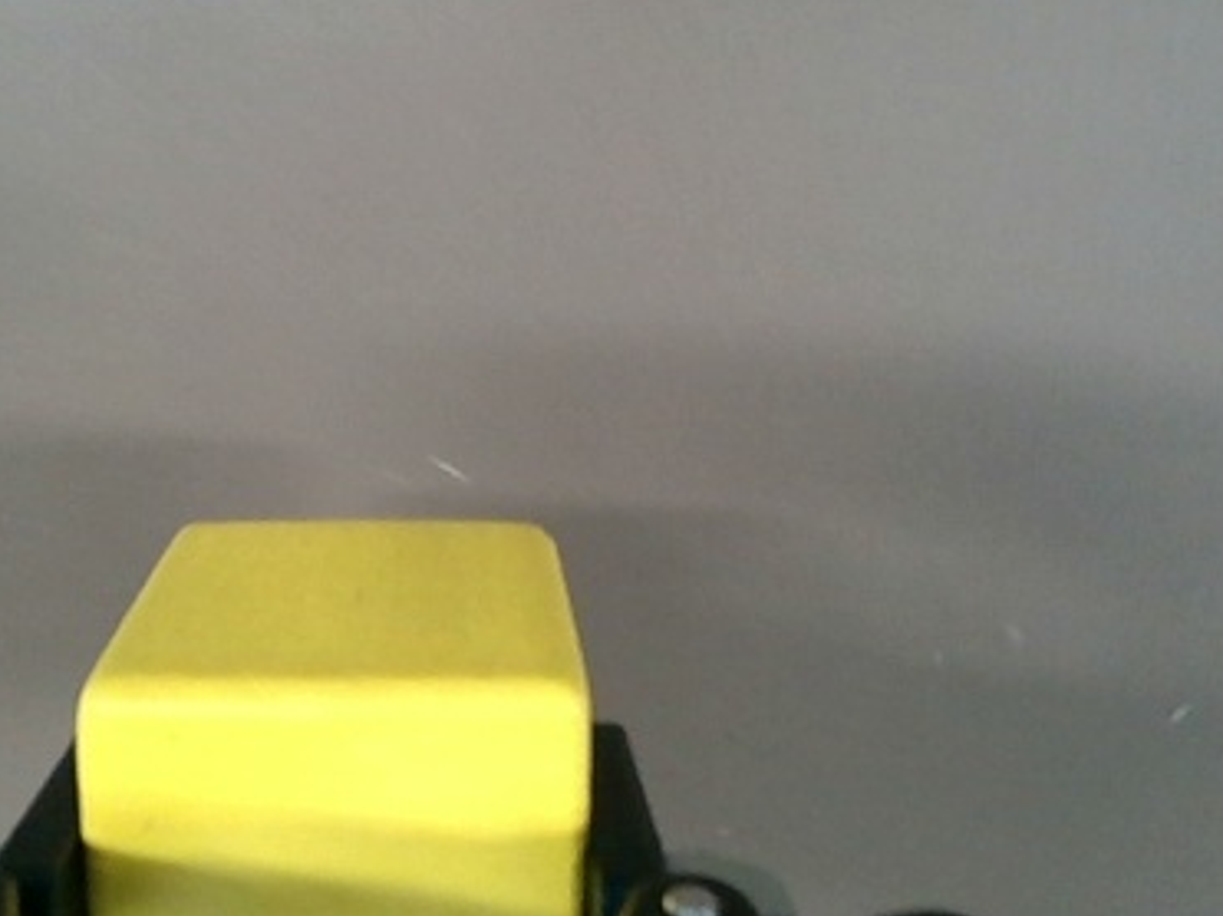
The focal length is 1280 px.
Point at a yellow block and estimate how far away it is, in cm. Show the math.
Position in the image: (341, 710)
Opposite edges: (84, 817), (585, 817)
Size in the image = 585 - 84 = 501 px
Real size ≈ 4.8 cm
Distance = focal length · real size / size in the image = 1280 · 4.8 / 501 = 12.3 cm
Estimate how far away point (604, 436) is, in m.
0.246
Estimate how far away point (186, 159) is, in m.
0.240
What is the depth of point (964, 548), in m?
0.247
